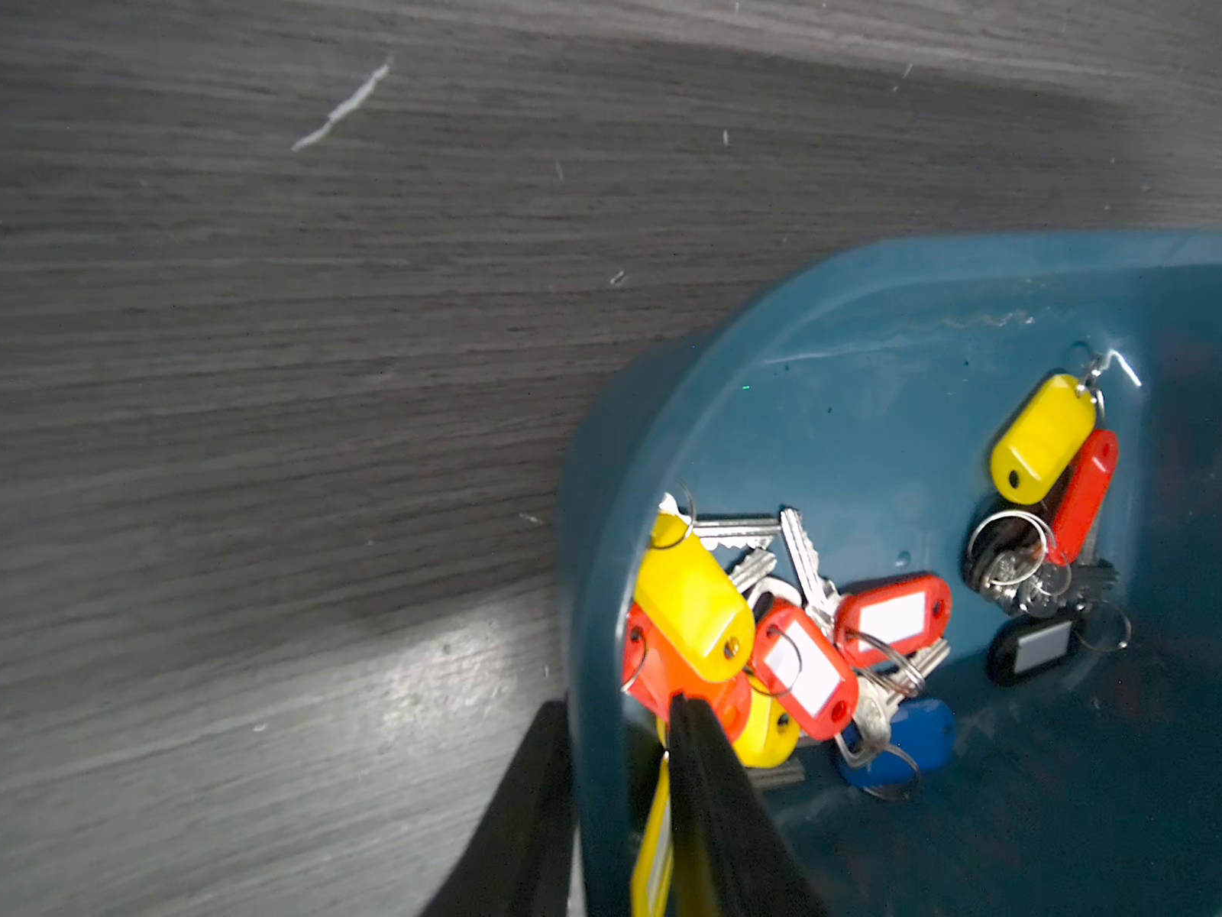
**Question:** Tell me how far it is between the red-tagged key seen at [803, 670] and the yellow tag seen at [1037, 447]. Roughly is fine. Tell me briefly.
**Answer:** Estimated: 10cm.

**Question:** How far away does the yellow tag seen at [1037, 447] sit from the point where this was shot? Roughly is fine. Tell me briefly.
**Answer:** Depth: 15cm.

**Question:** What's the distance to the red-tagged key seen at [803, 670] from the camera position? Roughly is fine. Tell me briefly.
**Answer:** Roughly 13cm.

